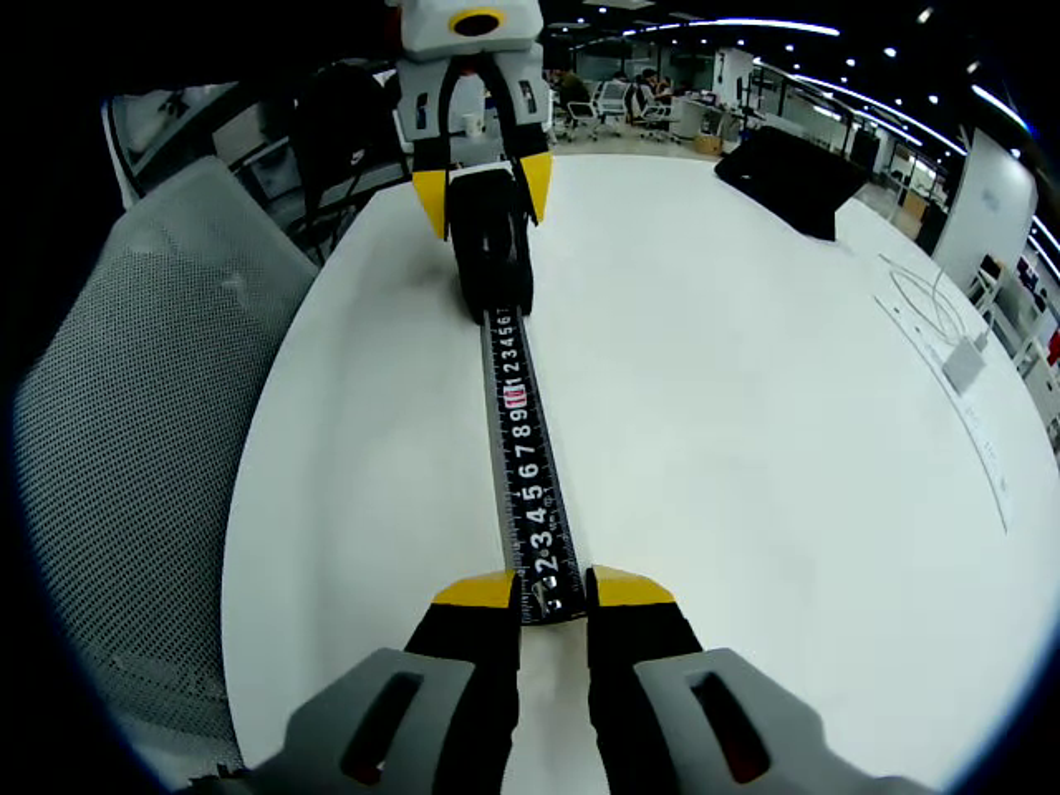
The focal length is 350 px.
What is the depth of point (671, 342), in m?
0.20
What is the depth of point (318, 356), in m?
0.21
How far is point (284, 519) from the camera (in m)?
0.14
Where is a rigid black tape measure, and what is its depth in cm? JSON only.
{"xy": [527, 481], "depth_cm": 14.1}
